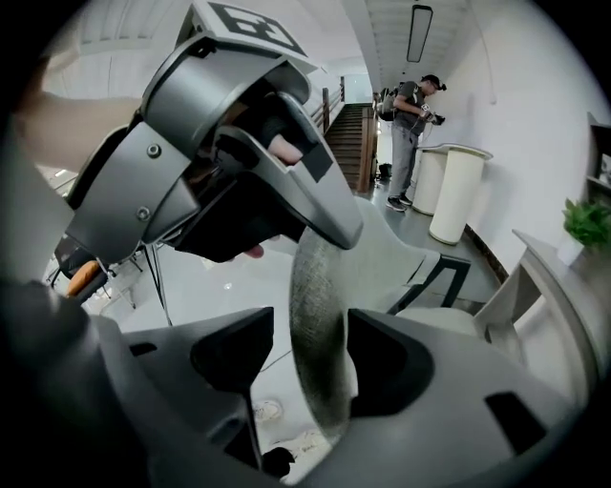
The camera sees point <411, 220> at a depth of 53.0 inches.
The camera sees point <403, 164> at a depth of 58.5 inches.
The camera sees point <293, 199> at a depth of 3.2 inches.
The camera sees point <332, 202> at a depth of 3.7 inches.
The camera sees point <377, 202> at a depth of 74.0 inches.
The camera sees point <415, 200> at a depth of 61.7 inches.
